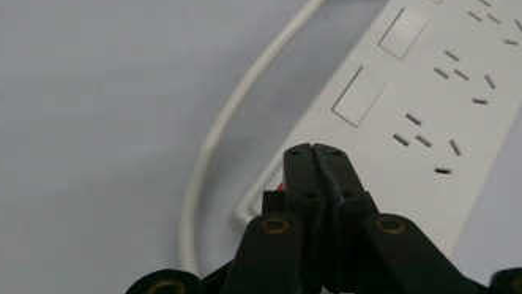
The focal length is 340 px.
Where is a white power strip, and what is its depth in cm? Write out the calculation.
Pixel: (415, 108)
Endpoints: (334, 72), (495, 153)
Size in the image = √((495 − 334)² + (153 − 72)²) = 180 px
Physical size ≈ 8.5 cm
Depth = focal length × physical size ÷ size in the image = 340 × 8.5 ÷ 180 = 16.1 cm
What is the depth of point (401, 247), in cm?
7.0
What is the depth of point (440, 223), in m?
0.147
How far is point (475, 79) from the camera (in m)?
0.170
